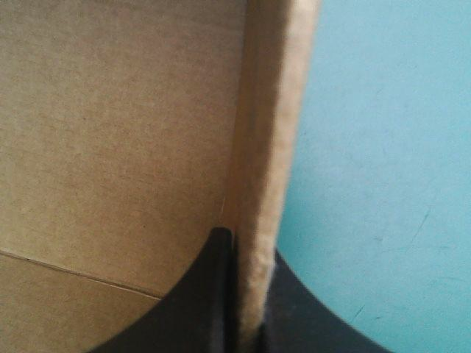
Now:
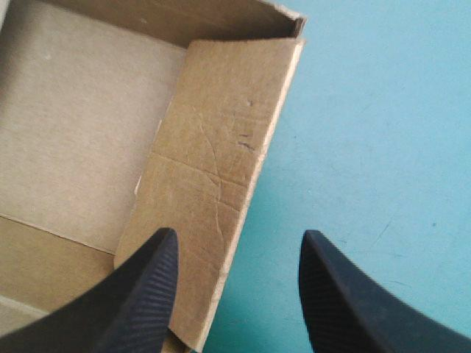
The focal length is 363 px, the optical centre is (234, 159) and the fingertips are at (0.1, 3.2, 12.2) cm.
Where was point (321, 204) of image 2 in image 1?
[346, 200]
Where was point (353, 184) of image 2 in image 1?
[378, 175]
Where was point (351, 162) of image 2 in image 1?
[371, 151]
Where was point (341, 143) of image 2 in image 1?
[357, 132]
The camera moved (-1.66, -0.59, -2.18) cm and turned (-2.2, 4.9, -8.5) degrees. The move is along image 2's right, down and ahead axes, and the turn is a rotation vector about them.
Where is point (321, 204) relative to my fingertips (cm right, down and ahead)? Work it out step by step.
Match in image 1: (346, 200)
Lens distortion: small
Without the rotation = (346, 200) rotated by (2.2, -4.9, 8.5) degrees = (306, 199)
Disparity in x = 306 − 321 = -15 px
Pixels from centre = 306 − 234 = 72 px
Depth = (focal length × move right − pixels from centre × move ahead) / disparity = (363 × (-1.66) − 72 × (-2.18)) / (-15) = (-602.58 − (-156.96)) / (-15) = -445.62 / (-15) = 29.7 cm
Right of the camera = (x − centre x) × depth / focal length = (321 − 234) × 29.7 / 363 = 7.1 cm
Down from the camera = (y − centre y) × depth / focal length = (204 − 159) × 29.7 / 363 = 3.7 cm
From the fingertips = (right, down, depth) − fingertips = (7.1, 3.7, 29.7) − (0.1, 3.2, 12.2) = (7.0, 0.5, 17.5) cm
Between the fingers? no
